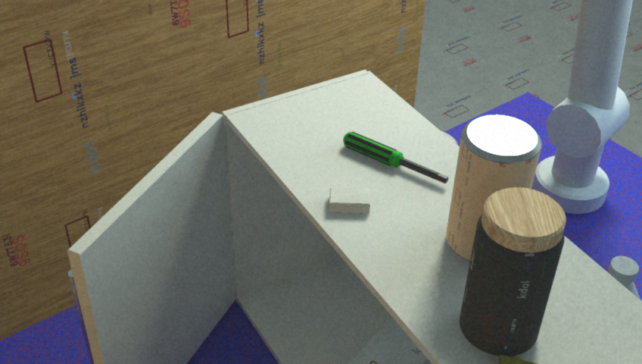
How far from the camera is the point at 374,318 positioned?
3.520 feet

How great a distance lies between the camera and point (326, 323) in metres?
1.064

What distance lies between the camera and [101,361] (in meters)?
0.831

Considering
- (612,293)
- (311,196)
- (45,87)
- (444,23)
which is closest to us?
(612,293)

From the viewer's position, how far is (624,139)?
2750mm

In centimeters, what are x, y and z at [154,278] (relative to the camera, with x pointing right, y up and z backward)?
(-17.8, -10.3, -87.8)

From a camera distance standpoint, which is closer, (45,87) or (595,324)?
(595,324)

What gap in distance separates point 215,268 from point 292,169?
23.4 centimetres

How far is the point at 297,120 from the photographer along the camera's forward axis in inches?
35.74

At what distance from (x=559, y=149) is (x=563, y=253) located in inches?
19.45

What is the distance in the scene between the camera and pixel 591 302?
70.3 centimetres

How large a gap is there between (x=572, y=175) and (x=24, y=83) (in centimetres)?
83.0

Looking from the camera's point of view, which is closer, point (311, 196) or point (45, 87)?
point (311, 196)

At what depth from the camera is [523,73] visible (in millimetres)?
3072

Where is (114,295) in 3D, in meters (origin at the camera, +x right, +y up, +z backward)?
(-0.204, -0.112, -0.812)

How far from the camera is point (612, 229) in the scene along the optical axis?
48.47 inches

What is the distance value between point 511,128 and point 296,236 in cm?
45.7
